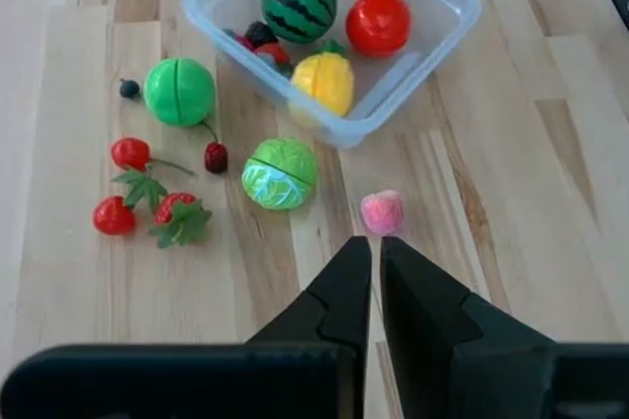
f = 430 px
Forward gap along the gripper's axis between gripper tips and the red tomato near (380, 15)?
26.9 centimetres

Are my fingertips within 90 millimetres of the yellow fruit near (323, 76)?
no

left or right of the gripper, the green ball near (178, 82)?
left

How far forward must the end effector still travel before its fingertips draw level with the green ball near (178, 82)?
20.7 centimetres

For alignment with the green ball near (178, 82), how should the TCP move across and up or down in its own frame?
left: 12.5 centimetres; up: 2.0 centimetres

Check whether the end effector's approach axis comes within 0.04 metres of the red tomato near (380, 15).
no

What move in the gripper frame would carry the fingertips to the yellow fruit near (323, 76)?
left: 2.5 centimetres; up: 2.5 centimetres; forward: 20.7 centimetres

